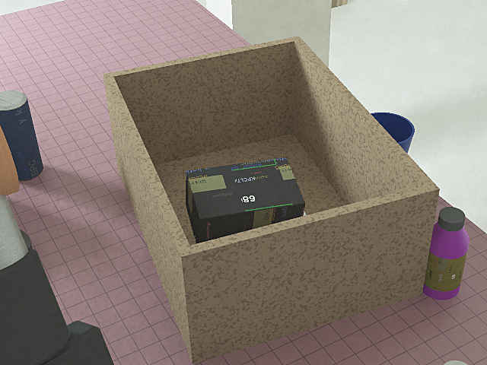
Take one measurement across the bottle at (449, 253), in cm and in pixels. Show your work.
Actual size ≈ 4.4 cm
Edges: (429, 250), (466, 256)
Size in the image = √((466 - 429)² + (256 - 250)²) = 37 px
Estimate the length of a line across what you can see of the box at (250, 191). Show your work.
Actual size ≈ 13.8 cm
Edges: (186, 208), (295, 180)
Size in the image = √((295 - 186)² + (208 - 180)²) = 113 px
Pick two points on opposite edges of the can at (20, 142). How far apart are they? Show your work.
Actual size ≈ 13.9 cm
Edges: (8, 90), (29, 179)
Size in the image = √((29 - 8)² + (179 - 90)²) = 91 px
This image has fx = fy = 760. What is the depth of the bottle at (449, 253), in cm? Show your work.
Distance from the camera = focal length · actual size / size in the image = 760 · 4.4 / 37 = 90.4 cm
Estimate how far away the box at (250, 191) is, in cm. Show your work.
Distance from the camera = focal length · actual size / size in the image = 760 · 13.8 / 113 = 92.8 cm
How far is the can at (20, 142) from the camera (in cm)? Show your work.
Distance from the camera = focal length · actual size / size in the image = 760 · 13.9 / 91 = 116.1 cm
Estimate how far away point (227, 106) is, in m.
1.160
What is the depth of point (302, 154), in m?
1.188
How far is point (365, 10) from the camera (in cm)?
336.7
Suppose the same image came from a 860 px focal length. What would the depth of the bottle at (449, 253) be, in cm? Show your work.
Distance from the camera = focal length · actual size / size in the image = 860 · 4.4 / 37 = 102.3 cm
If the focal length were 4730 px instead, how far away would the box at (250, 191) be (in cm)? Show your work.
Distance from the camera = focal length · actual size / size in the image = 4730 · 13.8 / 113 = 577.6 cm
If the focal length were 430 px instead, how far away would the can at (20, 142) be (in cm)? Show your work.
Distance from the camera = focal length · actual size / size in the image = 430 · 13.9 / 91 = 65.7 cm
